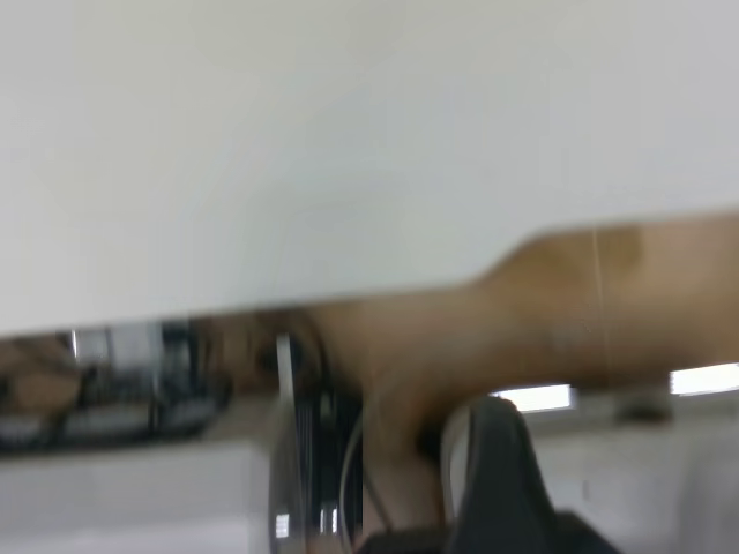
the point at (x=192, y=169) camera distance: 0.409 m
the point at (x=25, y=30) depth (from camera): 0.401 m
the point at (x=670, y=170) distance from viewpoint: 0.423 m
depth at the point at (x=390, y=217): 0.415 m
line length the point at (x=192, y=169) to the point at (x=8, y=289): 0.124 m
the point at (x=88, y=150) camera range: 0.406 m
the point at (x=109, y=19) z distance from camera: 0.403 m
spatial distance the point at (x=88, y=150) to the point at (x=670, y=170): 0.338 m
